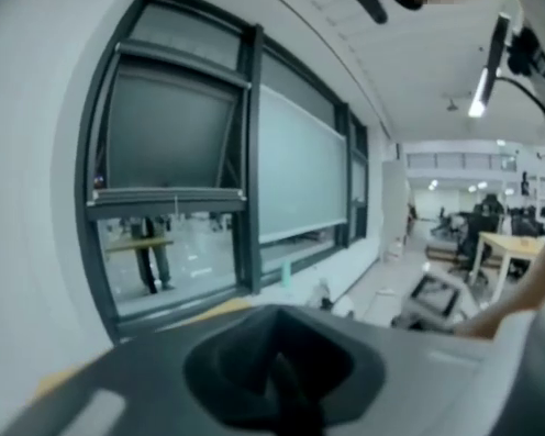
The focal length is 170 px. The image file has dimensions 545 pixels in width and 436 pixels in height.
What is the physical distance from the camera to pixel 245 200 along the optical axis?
1.025 metres

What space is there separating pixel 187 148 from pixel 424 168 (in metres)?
7.089

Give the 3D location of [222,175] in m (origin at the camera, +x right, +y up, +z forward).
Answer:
(-0.364, 0.313, 1.164)

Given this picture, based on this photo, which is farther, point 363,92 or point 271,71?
point 363,92

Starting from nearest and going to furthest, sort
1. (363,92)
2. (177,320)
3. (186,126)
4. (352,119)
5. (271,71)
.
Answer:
(177,320) < (186,126) < (271,71) < (363,92) < (352,119)

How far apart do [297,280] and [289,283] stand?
112 millimetres

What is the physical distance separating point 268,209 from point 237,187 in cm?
31.4

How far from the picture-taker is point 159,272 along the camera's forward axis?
1682 millimetres

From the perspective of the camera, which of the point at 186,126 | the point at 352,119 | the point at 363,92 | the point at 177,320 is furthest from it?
the point at 352,119

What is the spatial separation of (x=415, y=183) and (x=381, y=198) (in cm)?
427.0

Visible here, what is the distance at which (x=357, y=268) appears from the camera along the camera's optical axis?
5.633 ft

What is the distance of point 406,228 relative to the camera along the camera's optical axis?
2.184 m

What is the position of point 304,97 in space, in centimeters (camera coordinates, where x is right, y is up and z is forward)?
(34.2, 132.9, 156.7)

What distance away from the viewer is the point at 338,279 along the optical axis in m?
1.384

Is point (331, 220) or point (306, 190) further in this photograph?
point (331, 220)

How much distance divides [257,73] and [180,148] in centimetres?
78.1

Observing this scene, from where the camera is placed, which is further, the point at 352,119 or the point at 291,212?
the point at 352,119

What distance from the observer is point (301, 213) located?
1507 mm

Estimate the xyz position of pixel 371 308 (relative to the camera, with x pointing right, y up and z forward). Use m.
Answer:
(0.926, -0.843, 1.275)

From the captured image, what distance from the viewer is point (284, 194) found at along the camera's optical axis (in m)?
1.352

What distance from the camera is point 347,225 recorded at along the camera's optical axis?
2.069m

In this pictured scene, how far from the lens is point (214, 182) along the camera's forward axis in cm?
114.0

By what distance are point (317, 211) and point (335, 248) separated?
0.646 metres
